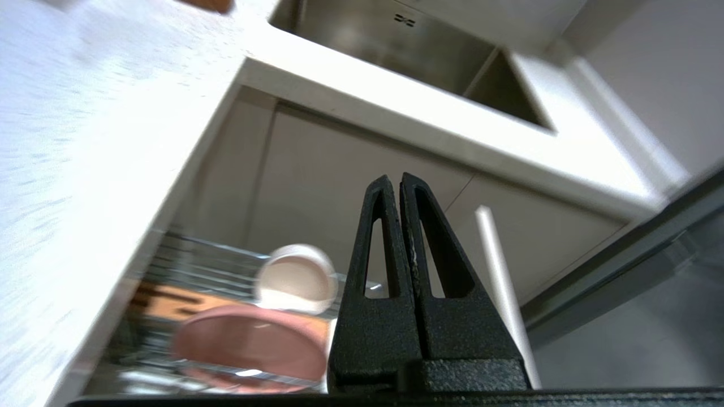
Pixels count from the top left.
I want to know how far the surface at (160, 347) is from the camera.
0.458 m.
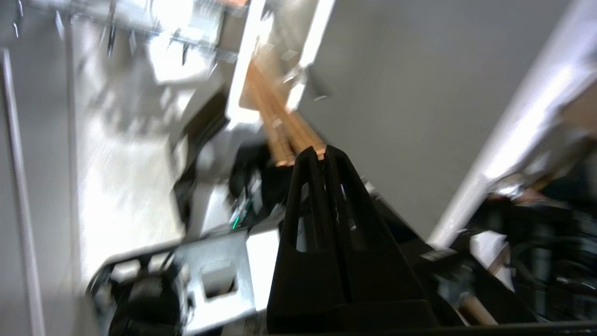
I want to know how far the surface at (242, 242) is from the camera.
0.500 m.
